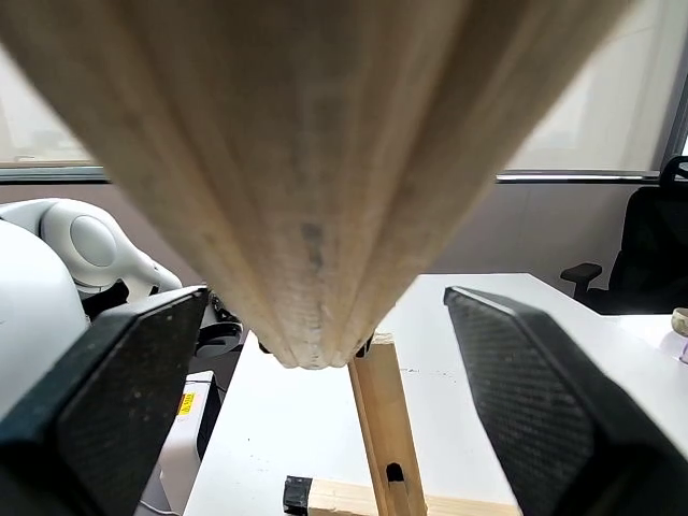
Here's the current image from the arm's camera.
(1) What is the distance between the camera and the spot at pixel <317, 433>? Don't use digits.
Solution: Forty-two centimetres.
(2) Which is closest to the camera between the spot at pixel <475, 345> and the spot at pixel <319, 170>?
Solution: The spot at pixel <319, 170>.
(3) In this picture, how far from the camera is the spot at pixel <496, 319>? Don't use digits.
Solution: Seven centimetres.
(4) how far away is the spot at pixel <496, 319> from the spot at pixel <319, 170>
Don't use digits.
Solution: Five centimetres.
